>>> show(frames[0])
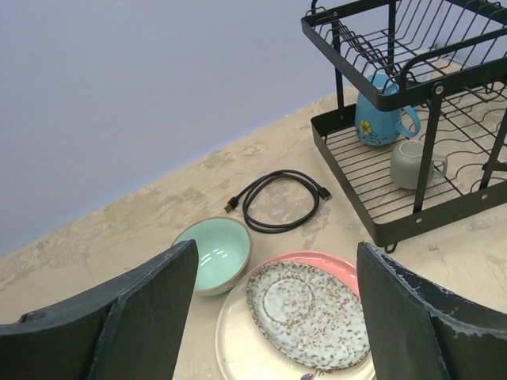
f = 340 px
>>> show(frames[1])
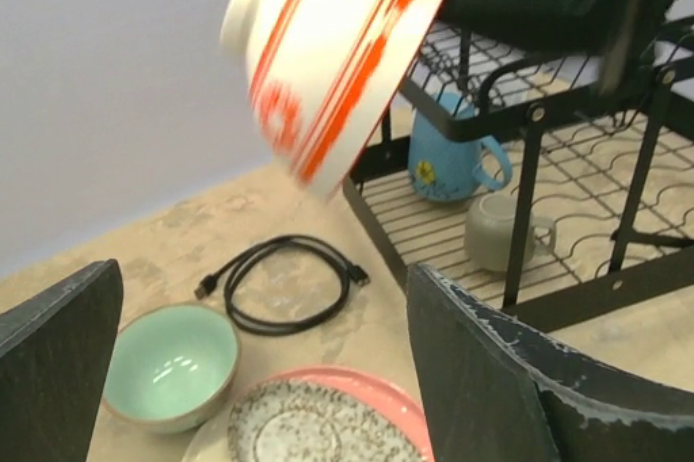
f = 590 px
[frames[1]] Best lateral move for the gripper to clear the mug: left.
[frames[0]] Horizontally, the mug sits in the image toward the right.
